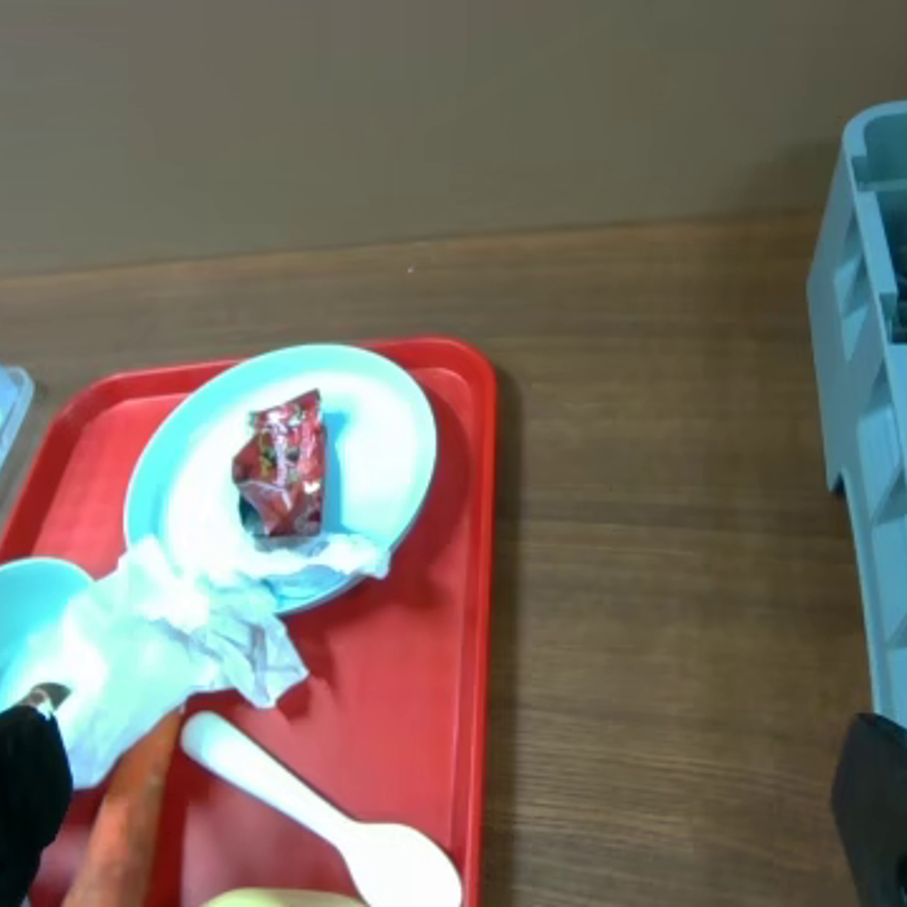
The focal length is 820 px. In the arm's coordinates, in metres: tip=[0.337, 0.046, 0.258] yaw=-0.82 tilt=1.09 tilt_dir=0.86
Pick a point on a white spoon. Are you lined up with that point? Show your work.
White spoon: at (404, 872)
Spot straight below the gripper: below the picture
Offset right in the picture: about -0.072 m
Offset up in the picture: about 0.034 m
Picture right, in the arm's axes = (cos(yaw), sin(yaw)) = (cos(-0.82), sin(-0.82)) = (0.682, -0.731)
Picture up, in the arm's axes = (-sin(yaw), cos(yaw)) = (0.731, 0.682)
Move = offset right * picture right + offset up * picture up = -0.072 * (0.682, -0.731) + 0.034 * (0.731, 0.682) = (-0.024, 0.076) m
New position = tip + move = (0.337, 0.046) + (-0.024, 0.076) = (0.313, 0.122) m
Length of the move = sqrt((-0.024)^2 + 0.076^2) = 0.080 m
Lined up (within 0.02 m)? 0.080 >= 0.02, so no
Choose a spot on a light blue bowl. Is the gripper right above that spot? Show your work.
Light blue bowl: at (11, 603)
Spot straight below the gripper: below the picture
Offset right in the picture: about -0.290 m
Offset up in the picture: about 0.168 m
Picture right, in the arm's axes = (cos(yaw), sin(yaw)) = (cos(-0.82), sin(-0.82)) = (0.682, -0.731)
Picture up, in the arm's axes = (-sin(yaw), cos(yaw)) = (0.731, 0.682)
Move = offset right * picture right + offset up * picture up = -0.290 * (0.682, -0.731) + 0.168 * (0.731, 0.682) = (-0.075, 0.327) m
New position = tip + move = (0.337, 0.046) + (-0.075, 0.327) = (0.262, 0.373) m
Length of the move = sqrt((-0.075)^2 + 0.327^2) = 0.335 m
Lined up (within 0.02 m)? 0.335 >= 0.02, so no
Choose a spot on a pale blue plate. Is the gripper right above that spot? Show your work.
Pale blue plate: at (376, 404)
Spot straight below the gripper: below the picture
Offset right in the picture: about -0.097 m
Offset up in the picture: about 0.285 m
Picture right, in the arm's axes = (cos(yaw), sin(yaw)) = (cos(-0.82), sin(-0.82)) = (0.682, -0.731)
Picture up, in the arm's axes = (-sin(yaw), cos(yaw)) = (0.731, 0.682)
Move = offset right * picture right + offset up * picture up = -0.097 * (0.682, -0.731) + 0.285 * (0.731, 0.682) = (0.142, 0.265) m
New position = tip + move = (0.337, 0.046) + (0.142, 0.265) = (0.479, 0.311) m
Length of the move = sqrt(0.142^2 + 0.265^2) = 0.301 m
Lined up (within 0.02 m)? 0.301 >= 0.02, so no
